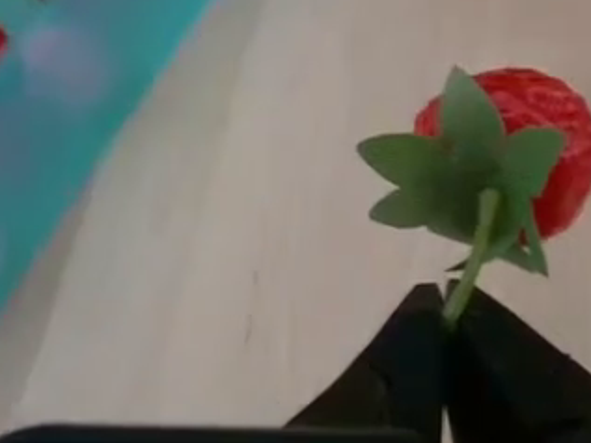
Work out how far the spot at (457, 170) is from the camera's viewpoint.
99 mm
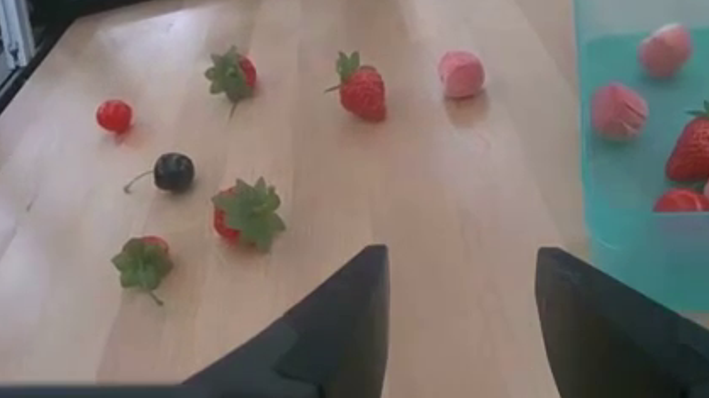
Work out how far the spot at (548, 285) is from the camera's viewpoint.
94 mm
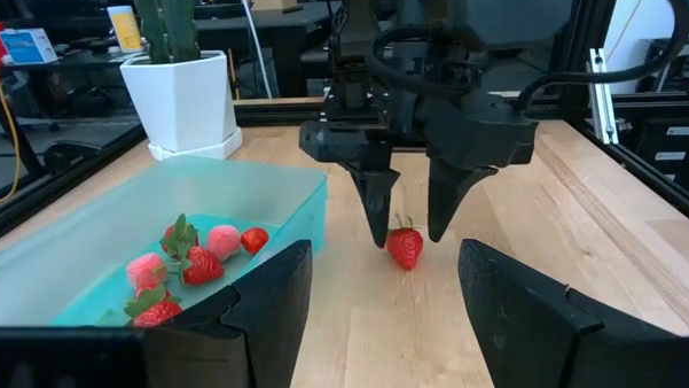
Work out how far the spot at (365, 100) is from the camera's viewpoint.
652 mm
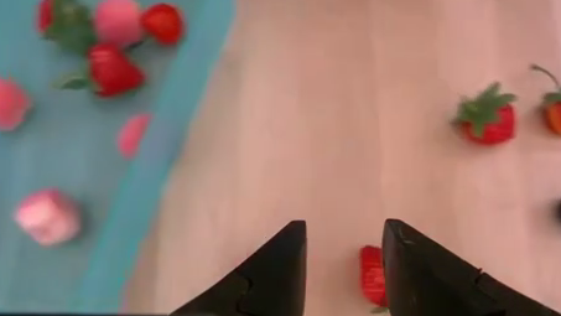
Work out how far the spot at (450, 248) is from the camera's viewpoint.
248 mm
